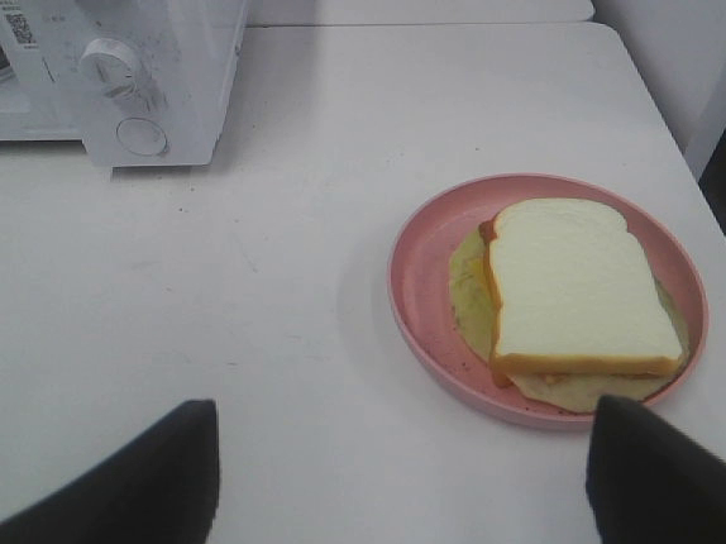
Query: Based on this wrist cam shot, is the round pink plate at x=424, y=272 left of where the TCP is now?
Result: No.
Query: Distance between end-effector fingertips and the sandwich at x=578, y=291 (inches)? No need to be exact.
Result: 11 inches.
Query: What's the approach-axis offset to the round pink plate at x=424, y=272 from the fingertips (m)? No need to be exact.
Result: 0.31 metres.
